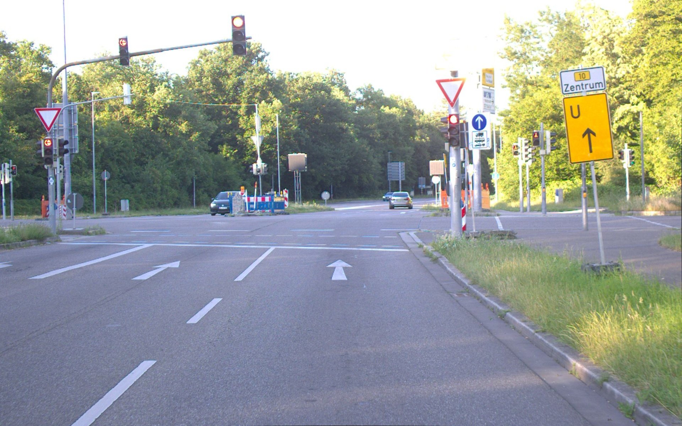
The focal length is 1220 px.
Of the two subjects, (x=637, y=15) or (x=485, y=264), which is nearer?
(x=485, y=264)

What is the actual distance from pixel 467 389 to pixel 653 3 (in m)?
71.6

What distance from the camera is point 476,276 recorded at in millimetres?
19151

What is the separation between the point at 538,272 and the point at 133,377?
316 inches

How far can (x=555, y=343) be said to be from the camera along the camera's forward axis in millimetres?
11206

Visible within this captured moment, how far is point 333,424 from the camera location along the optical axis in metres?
7.75

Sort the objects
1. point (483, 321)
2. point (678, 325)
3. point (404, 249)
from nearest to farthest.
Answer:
point (678, 325) → point (483, 321) → point (404, 249)

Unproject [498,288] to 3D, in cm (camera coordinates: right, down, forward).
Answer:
(219, 109, 1663)

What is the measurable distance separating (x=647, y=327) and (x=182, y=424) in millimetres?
4436

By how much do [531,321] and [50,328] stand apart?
16.8 ft

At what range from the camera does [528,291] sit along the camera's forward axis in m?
14.0

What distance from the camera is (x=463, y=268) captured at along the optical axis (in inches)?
836

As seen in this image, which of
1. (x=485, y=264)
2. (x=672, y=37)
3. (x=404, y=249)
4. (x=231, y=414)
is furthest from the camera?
(x=672, y=37)

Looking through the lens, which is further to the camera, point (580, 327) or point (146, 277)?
point (146, 277)

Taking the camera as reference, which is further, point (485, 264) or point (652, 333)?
point (485, 264)

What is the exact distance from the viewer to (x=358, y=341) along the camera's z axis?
39.0 feet

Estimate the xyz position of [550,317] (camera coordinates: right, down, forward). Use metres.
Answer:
(2.17, 1.11, 12.46)

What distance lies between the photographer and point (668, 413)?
7655mm

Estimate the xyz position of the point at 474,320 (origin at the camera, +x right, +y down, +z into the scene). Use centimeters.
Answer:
(154, 126, 1378)

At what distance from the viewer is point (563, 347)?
11060 mm

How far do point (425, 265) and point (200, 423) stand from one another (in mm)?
15236

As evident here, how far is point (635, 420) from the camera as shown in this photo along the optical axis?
25.7ft

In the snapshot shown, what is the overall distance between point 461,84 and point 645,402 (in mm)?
22541
